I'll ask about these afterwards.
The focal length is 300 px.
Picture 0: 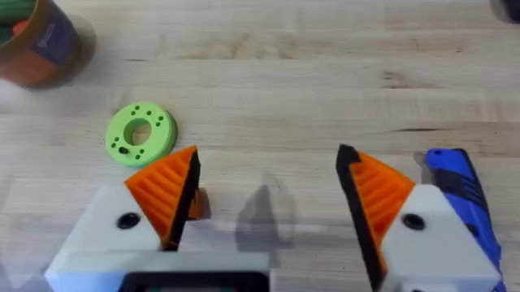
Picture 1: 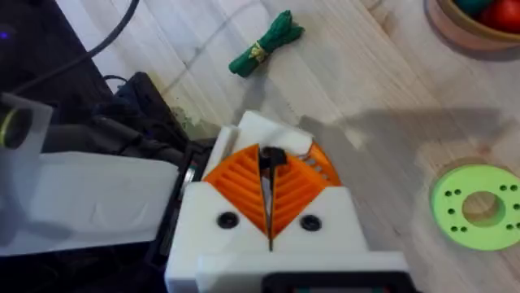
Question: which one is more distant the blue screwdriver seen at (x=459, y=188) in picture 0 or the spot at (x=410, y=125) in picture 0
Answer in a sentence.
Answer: Ranking the blue screwdriver seen at (x=459, y=188) in picture 0 and the spot at (x=410, y=125) in picture 0 by depth, the farther comes out as the spot at (x=410, y=125) in picture 0.

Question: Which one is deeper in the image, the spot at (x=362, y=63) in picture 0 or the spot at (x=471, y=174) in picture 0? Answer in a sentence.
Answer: Ranking the spot at (x=471, y=174) in picture 0 and the spot at (x=362, y=63) in picture 0 by depth, the farther comes out as the spot at (x=362, y=63) in picture 0.

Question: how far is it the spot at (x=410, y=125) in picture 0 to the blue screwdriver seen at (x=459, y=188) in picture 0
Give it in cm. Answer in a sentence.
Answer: distance from the spot at (x=410, y=125) in picture 0 to the blue screwdriver seen at (x=459, y=188) in picture 0 is roughly 9.6 cm

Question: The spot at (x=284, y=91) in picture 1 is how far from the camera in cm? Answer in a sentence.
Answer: Looking through the camera, the spot at (x=284, y=91) in picture 1 is about 38.1 cm away.

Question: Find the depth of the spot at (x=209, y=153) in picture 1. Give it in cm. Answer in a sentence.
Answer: Judging by eye, the spot at (x=209, y=153) in picture 1 is 21.0 cm from the camera.

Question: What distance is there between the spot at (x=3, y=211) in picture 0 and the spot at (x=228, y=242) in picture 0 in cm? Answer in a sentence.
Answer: From the spot at (x=3, y=211) in picture 0 to the spot at (x=228, y=242) in picture 0 it is 30.2 cm.

